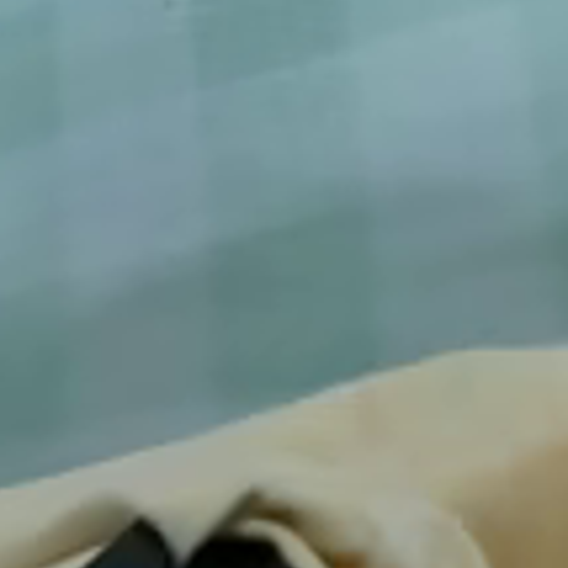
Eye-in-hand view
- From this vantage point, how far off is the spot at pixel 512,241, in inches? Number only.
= 10.7
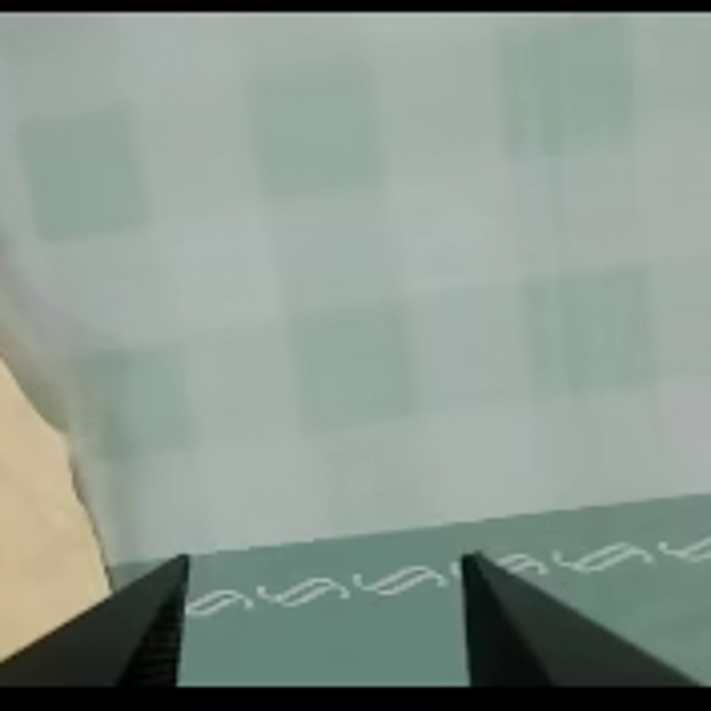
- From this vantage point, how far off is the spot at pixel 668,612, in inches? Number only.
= 13.7
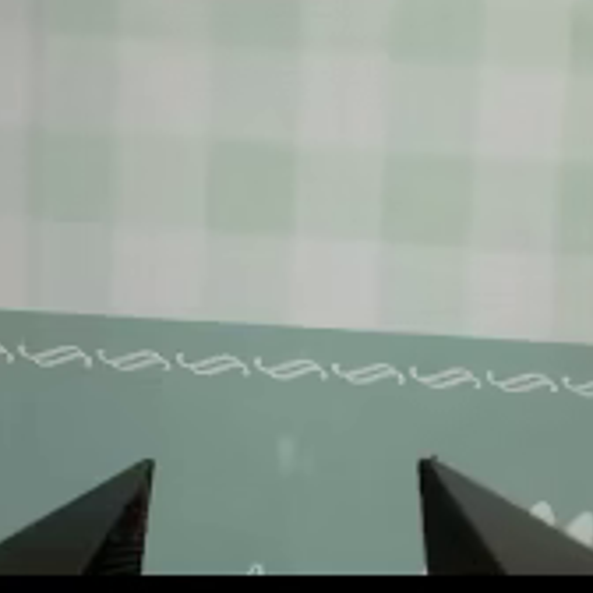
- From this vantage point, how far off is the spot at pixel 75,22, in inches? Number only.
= 14.4
